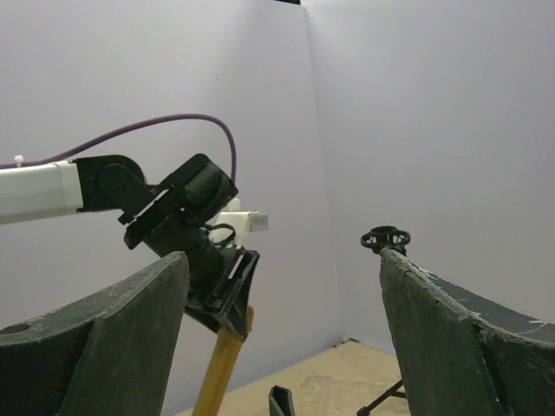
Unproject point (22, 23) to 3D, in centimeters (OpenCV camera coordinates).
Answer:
(-45.4, -32.8, 67.6)

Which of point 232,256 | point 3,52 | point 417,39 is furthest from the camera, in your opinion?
point 417,39

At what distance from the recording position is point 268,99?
0.94m

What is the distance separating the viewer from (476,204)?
2.265ft

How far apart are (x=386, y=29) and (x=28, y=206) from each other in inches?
29.43

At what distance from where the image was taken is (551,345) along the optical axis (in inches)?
2.14

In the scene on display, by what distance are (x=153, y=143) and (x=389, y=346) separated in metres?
0.73

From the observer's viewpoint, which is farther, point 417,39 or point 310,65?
point 310,65

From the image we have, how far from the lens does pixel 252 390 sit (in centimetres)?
79.0

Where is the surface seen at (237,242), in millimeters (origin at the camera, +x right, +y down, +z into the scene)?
(-53, 45, 500)

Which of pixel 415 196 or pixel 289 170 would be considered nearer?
pixel 415 196

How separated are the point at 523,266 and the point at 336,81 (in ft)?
1.95

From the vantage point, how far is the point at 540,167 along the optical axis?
59.3cm

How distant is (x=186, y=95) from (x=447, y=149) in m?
0.56

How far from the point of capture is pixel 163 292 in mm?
119

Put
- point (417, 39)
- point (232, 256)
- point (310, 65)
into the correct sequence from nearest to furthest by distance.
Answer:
1. point (232, 256)
2. point (417, 39)
3. point (310, 65)

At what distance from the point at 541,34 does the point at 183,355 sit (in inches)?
34.48

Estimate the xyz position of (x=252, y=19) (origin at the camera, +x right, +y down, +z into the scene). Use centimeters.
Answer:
(-6.0, -45.8, 91.8)

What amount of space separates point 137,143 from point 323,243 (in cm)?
53.3

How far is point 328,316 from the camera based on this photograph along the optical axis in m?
1.02

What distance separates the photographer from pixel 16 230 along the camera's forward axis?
661 millimetres

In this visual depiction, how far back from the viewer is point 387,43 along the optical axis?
806 mm
